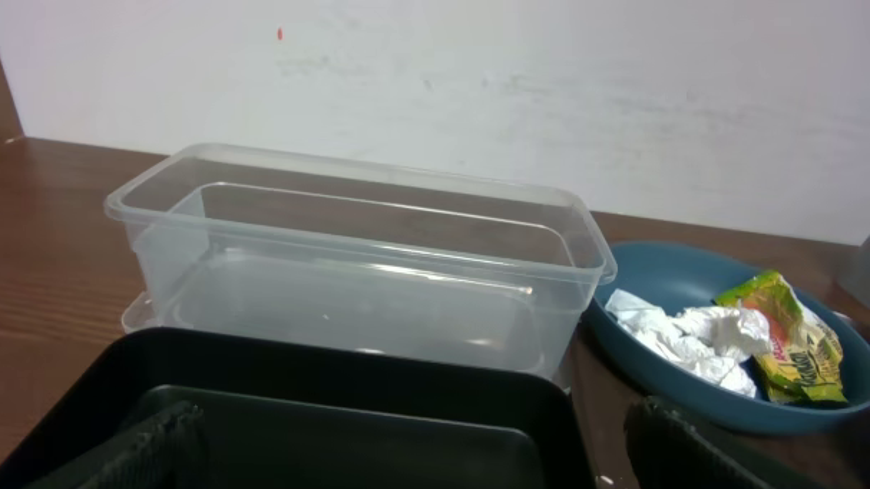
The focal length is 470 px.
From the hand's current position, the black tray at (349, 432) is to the left.
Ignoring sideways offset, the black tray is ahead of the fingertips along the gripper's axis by 13.6 cm.
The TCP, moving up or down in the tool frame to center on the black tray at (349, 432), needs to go 14.6 cm down.
